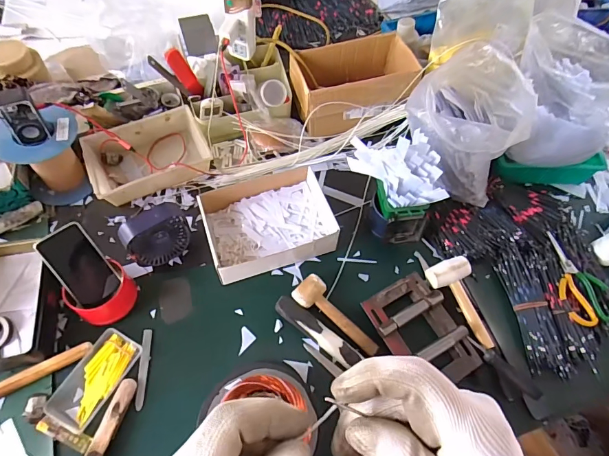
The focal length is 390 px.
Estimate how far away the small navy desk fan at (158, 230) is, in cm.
73.6
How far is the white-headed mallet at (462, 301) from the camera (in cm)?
72.7
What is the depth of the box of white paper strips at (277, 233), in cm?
79.3
